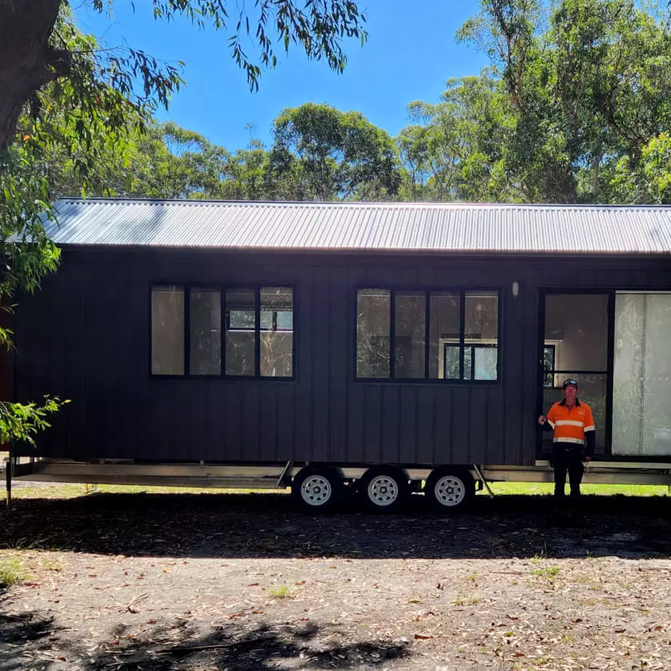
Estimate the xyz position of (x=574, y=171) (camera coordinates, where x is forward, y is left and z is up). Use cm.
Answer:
(2244, -785, 538)

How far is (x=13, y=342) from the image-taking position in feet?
26.6

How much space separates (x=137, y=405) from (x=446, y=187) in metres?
28.9

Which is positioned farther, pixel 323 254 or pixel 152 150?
pixel 152 150

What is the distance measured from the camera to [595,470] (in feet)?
25.1

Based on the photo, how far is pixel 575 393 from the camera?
721 cm

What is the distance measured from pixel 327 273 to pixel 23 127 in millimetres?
3440

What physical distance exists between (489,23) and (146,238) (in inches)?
724

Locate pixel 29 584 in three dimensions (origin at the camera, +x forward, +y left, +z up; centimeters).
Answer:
(548, 239, -194)

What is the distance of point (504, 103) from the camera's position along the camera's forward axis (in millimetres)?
23178

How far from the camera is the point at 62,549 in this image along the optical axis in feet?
21.3

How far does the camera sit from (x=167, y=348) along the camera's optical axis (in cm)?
804

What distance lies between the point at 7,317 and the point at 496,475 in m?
5.90

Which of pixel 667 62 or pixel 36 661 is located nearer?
pixel 36 661

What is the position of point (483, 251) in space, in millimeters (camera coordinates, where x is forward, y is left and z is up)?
(7624, -1640, 931)

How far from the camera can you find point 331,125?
99.7ft

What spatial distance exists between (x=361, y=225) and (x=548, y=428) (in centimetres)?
361

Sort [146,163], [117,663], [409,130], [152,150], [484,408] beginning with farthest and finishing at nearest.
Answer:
[409,130]
[152,150]
[146,163]
[484,408]
[117,663]

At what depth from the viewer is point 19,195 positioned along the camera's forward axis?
455cm

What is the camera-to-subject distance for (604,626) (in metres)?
4.53

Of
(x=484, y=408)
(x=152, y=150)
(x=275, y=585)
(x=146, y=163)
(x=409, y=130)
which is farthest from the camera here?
(x=409, y=130)

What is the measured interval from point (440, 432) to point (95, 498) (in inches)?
176

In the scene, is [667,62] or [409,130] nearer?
[667,62]
